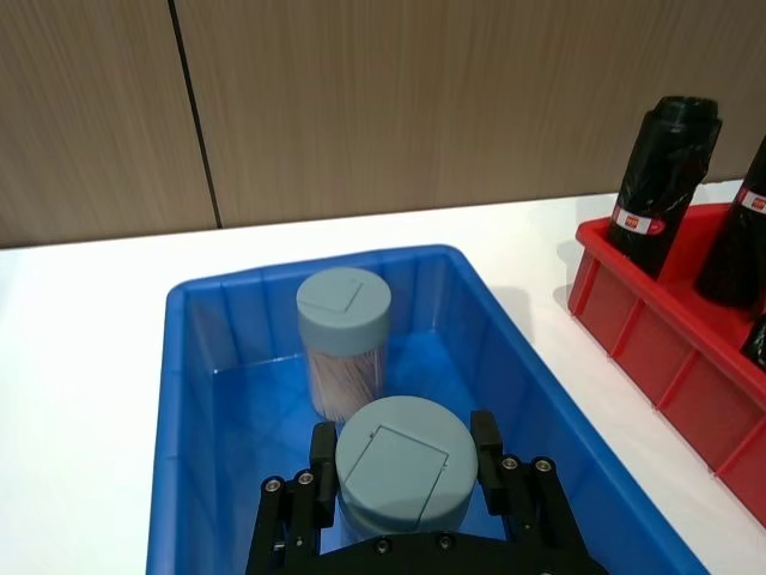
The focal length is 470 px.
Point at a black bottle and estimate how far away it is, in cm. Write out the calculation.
Location: (664, 169)
Opposite edges: (633, 262), (692, 97)
Apparent size = √((692 − 633)² + (262 − 97)²) = 175 px
Actual size ≈ 10.3 cm
Distance = focal length × actual size / apparent size = 470 × 10.3 / 175 = 27.7 cm
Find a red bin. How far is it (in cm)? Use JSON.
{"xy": [669, 349], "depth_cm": 28.1}
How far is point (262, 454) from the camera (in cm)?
25.6
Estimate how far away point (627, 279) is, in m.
0.296
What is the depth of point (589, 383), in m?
0.316
